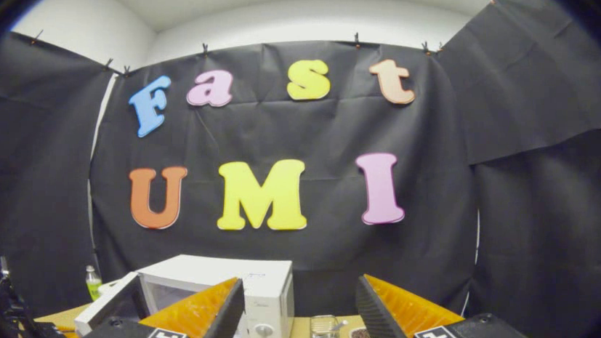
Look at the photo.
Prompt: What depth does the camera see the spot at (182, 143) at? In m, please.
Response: about 0.948 metres

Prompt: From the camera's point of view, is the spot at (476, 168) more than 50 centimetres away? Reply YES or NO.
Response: YES

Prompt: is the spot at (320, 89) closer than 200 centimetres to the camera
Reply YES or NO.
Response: YES

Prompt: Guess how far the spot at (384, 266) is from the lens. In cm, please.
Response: about 82.1 centimetres

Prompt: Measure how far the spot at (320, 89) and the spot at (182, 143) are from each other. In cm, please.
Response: about 67.3 centimetres

